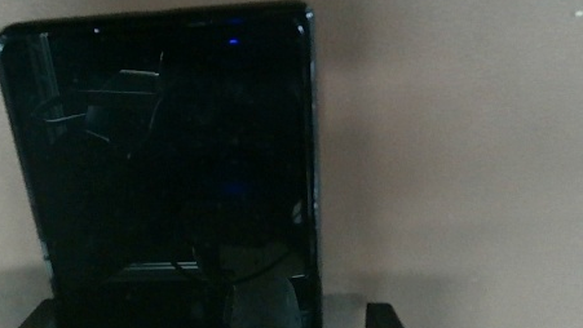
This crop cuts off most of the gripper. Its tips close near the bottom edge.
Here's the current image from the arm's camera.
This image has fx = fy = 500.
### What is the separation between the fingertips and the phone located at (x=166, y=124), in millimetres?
82 mm.

